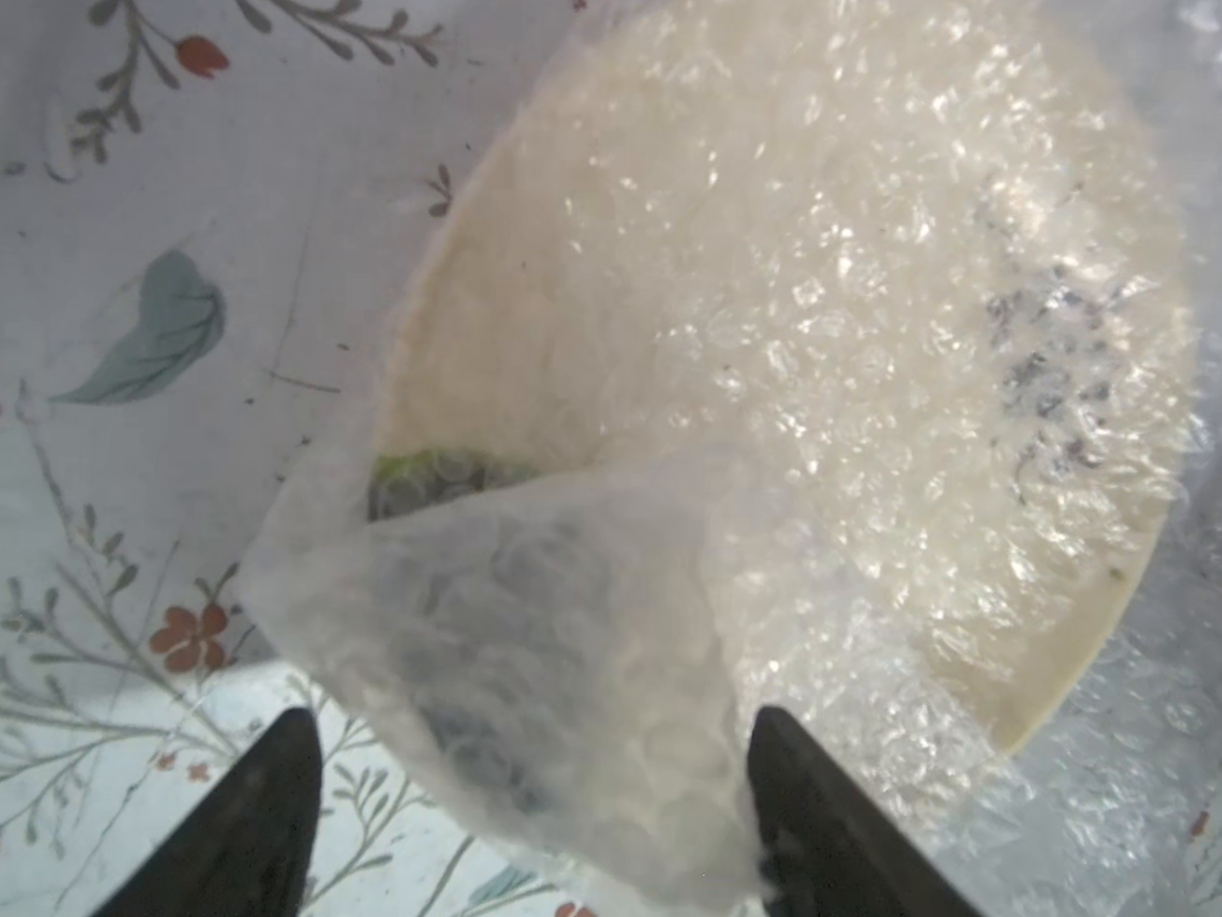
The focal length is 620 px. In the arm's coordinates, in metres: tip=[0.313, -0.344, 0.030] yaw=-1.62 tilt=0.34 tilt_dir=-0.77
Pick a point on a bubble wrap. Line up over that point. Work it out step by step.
Bubble wrap: at (849, 346)
Spot straight below the gripper: (517, 652)
Error right in the picture ~ 0.062 m
Error up in the picture ~ 0.052 m
Picture right, in the arm's axes = (cos(yaw), sin(yaw)) = (cos(-1.62), sin(-1.62)) = (-0.049, -0.999)
Picture up, in the arm's axes = (-sin(yaw), cos(yaw)) = (0.999, -0.049)
Move = error right * picture right + error up * picture up = 0.062 * (-0.049, -0.999) + 0.052 * (0.999, -0.049) = (0.049, -0.064) m
Goal = tip + move = (0.313, -0.344) + (0.049, -0.064) = (0.362, -0.408) m
Length of the move = sqrt(0.049**2 + (-0.064)**2) = 0.081 m
Lined up before the move (within 0.02 m)? 0.081 >= 0.02, so no
